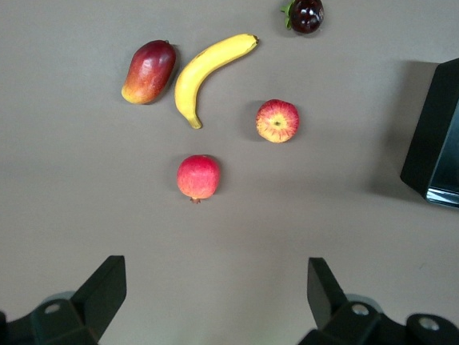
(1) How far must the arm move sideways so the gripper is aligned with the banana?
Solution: The sideways correction needed to align the end effector with the banana is 3mm to the right.
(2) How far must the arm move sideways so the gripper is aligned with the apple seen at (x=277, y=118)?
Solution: The sideways correction needed to align the end effector with the apple seen at (x=277, y=118) is 77mm to the right.
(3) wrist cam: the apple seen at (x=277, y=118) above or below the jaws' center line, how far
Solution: To bring the jaws onto the apple seen at (x=277, y=118) vertically in the wrist view, the gripper should travel 93mm up.
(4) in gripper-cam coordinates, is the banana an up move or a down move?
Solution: To face the banana head-on, the arm should shift in its camera frame up.
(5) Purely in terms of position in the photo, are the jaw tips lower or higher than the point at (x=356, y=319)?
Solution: In the photo, the jaw tips appear higher than the point at (x=356, y=319).
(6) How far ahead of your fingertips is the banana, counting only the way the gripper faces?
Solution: The forward offset of the banana from the gripper's fingertips along the approach axis is 375mm.
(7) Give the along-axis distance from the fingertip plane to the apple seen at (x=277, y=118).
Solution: The apple seen at (x=277, y=118) lies ahead of the gripper tips, along the gripper axis, by 357mm.
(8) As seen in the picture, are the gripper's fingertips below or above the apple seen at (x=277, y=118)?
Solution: In the picture, the gripper's fingertips are below the apple seen at (x=277, y=118).
